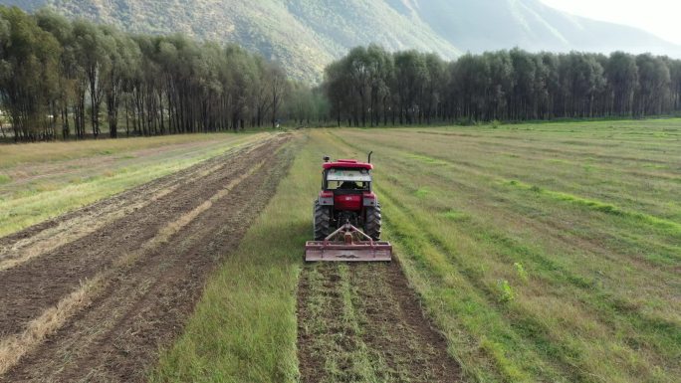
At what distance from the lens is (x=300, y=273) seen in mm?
8656

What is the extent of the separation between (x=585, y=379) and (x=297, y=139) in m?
52.9

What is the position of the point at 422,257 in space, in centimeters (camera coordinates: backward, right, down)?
(-968, 184, 147)

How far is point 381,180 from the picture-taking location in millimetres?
21656

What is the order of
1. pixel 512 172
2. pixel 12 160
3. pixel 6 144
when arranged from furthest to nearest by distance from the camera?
pixel 6 144 → pixel 12 160 → pixel 512 172

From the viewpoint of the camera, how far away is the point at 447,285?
7988 mm

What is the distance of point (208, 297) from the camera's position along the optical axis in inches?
288

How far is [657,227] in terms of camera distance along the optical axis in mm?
11664

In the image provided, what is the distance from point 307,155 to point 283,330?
28309 millimetres

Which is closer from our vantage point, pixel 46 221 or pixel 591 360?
pixel 591 360

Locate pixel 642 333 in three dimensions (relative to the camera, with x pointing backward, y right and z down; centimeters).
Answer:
(-614, 429, 202)

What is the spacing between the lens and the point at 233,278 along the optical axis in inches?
325

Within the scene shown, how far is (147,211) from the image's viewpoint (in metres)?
14.7

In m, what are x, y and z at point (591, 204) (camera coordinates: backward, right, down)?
(-14.53, 8.44, 0.43)

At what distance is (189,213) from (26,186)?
12259mm

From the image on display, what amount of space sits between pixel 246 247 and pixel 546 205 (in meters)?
10.4

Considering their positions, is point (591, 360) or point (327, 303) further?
point (327, 303)

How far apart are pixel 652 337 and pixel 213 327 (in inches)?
244

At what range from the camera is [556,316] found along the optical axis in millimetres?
6613

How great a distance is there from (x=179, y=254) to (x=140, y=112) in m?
73.4

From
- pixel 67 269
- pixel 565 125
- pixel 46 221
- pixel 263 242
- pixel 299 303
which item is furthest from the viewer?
pixel 565 125

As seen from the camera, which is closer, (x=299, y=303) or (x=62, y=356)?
(x=62, y=356)

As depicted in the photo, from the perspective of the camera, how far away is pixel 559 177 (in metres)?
20.7
